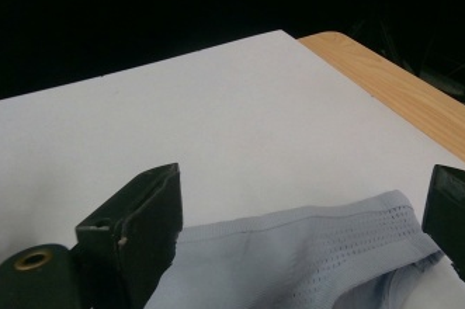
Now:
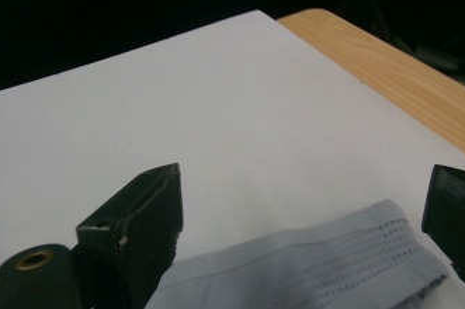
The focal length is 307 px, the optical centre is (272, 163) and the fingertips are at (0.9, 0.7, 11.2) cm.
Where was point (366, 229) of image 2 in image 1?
[377, 211]
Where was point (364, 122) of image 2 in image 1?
[373, 130]
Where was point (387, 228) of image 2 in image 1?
[394, 211]
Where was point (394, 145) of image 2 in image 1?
[399, 149]
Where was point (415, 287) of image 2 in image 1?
[415, 256]
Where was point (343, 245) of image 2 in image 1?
[357, 221]
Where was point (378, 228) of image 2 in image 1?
[387, 211]
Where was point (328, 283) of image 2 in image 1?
[344, 246]
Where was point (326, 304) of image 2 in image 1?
[342, 262]
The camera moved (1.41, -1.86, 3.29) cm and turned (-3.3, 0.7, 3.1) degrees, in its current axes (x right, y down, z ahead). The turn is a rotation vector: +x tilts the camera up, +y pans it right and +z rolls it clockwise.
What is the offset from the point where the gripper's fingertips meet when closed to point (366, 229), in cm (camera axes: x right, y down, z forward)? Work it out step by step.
Same point in image 1: (377, 211)
Lens distortion: small
With the camera's turn undone = (377, 211) rotated by (3.3, -0.7, -3.1) degrees = (374, 187)
Disparity in y = 187 - 229 = -42 px
Pixels from centre = 187 - 163 = 24 px
Depth = (focal length * move down - pixels from centre * move ahead) / disparity = (307 * (-1.86) - 24 * 3.29) / (-42) = (-571.02 - 78.96) / (-42) = -649.98 / (-42) = 15.5 cm
Right of the camera = (x - centre x) * depth / focal length = (366 - 272) * 15.5 / 307 = 4.7 cm
Down from the camera = (y - centre y) * depth / focal length = (229 - 163) * 15.5 / 307 = 3.3 cm
From the fingertips = (right, down, depth) - fingertips = (4.7, 3.3, 15.5) - (0.9, 0.7, 11.2) = (3.8, 2.6, 4.3) cm
Is that point where the fingertips would close? no
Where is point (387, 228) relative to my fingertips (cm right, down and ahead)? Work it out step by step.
Same point in image 1: (394, 211)
Lens distortion: small
With the camera's turn undone = (394, 211) rotated by (3.3, -0.7, -3.1) degrees = (391, 186)
Disparity in y = 186 - 228 = -42 px
Pixels from centre = 186 - 163 = 23 px
Depth = (focal length * move down - pixels from centre * move ahead) / disparity = (307 * (-1.86) - 23 * 3.29) / (-42) = (-571.02 - 75.67) / (-42) = -646.69 / (-42) = 15.4 cm
Right of the camera = (x - centre x) * depth / focal length = (387 - 272) * 15.4 / 307 = 5.8 cm
Down from the camera = (y - centre y) * depth / focal length = (228 - 163) * 15.4 / 307 = 3.3 cm
From the fingertips = (right, down, depth) - fingertips = (5.8, 3.3, 15.4) - (0.9, 0.7, 11.2) = (4.9, 2.6, 4.2) cm
Is that point where the fingertips would close? no
